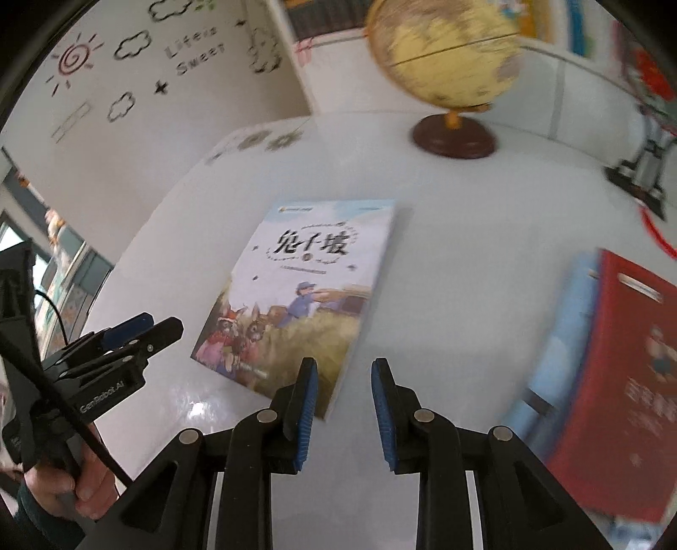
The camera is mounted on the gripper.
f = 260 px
(1) Which lies at the greater depth: the illustrated book seen at <296, 292> or the light blue book seen at <558, 322>?
Solution: illustrated book
(2) Which lies at the greater depth: point <332, 197> or point <191, 419>?
Solution: point <332, 197>
(3) Which lies at the greater depth: point <271, 97> or point <176, 375>?
Solution: point <271, 97>
(4) Which lies at the greater depth: point <399, 177> or point <228, 347>?
Solution: point <399, 177>
(5) What distance is point <415, 406> from the camera at, in meters?
Solution: 0.081
